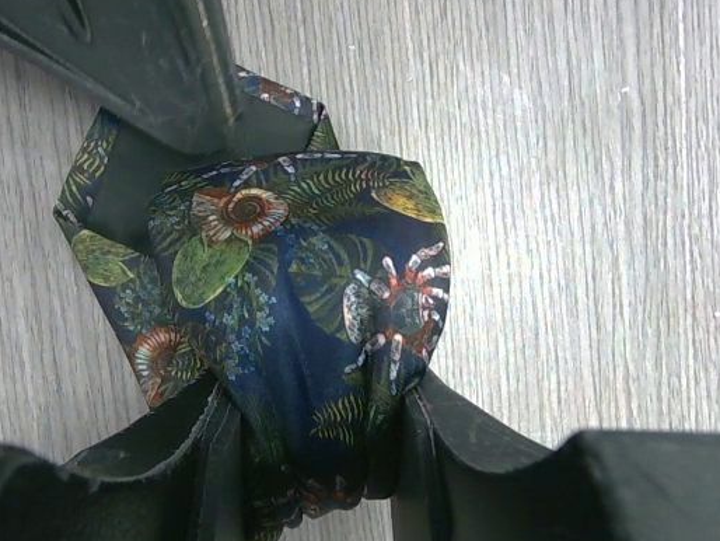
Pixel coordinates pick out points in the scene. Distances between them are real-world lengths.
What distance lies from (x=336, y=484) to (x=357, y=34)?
0.407ft

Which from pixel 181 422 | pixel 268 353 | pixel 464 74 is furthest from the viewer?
pixel 464 74

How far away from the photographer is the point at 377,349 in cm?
11.1

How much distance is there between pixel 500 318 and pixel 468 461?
0.107 m

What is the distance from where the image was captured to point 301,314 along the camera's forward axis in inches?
4.29

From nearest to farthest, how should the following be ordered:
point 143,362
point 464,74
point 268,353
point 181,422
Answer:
point 181,422 < point 268,353 < point 143,362 < point 464,74

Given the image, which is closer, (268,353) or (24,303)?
(268,353)

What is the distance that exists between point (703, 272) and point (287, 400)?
142 mm

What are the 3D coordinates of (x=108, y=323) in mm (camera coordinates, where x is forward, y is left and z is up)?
(155, 73, -15)

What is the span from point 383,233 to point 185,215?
4.5 centimetres

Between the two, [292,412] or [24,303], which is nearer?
[292,412]

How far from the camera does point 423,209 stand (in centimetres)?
12.2

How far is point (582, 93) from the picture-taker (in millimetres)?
171

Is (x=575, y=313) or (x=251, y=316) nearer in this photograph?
(x=251, y=316)

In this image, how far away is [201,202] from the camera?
4.86 inches

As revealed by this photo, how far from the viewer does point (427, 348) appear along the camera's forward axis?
4.58 inches

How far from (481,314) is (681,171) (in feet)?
0.254

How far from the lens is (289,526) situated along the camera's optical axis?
119 mm

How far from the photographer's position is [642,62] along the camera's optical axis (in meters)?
0.173

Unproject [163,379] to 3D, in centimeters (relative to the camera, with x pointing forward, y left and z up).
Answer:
(14.6, 5.3, -2.9)

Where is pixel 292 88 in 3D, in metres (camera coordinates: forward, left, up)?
(0.154, 0.019, 0.051)

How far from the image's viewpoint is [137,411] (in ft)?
0.512

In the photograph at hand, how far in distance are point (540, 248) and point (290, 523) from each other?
0.107 metres
